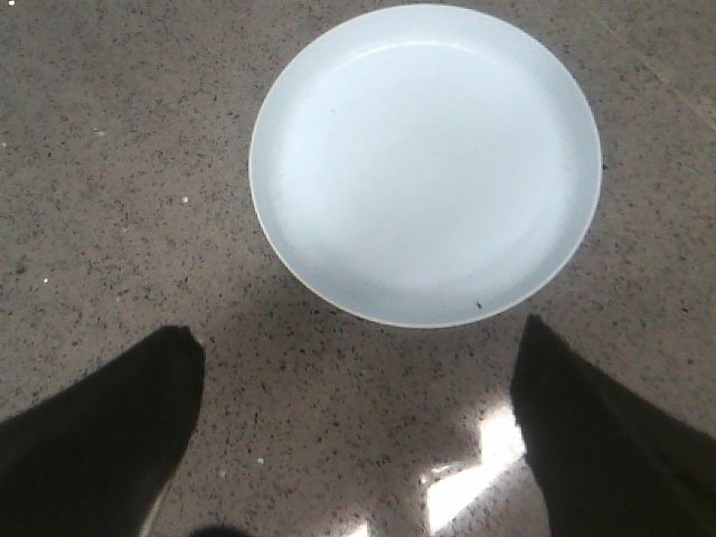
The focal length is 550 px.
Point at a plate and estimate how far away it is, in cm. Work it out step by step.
Location: (426, 156)
Edge pixels: (250, 166), (601, 166)
Apparent span = 601 - 250 = 351 px
Actual span ≈ 18.3 cm
Distance = focal length · actual span / apparent span = 550 · 18.3 / 351 = 28.7 cm
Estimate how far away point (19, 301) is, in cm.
30.2
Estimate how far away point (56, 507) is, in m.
0.071
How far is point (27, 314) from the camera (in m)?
0.300
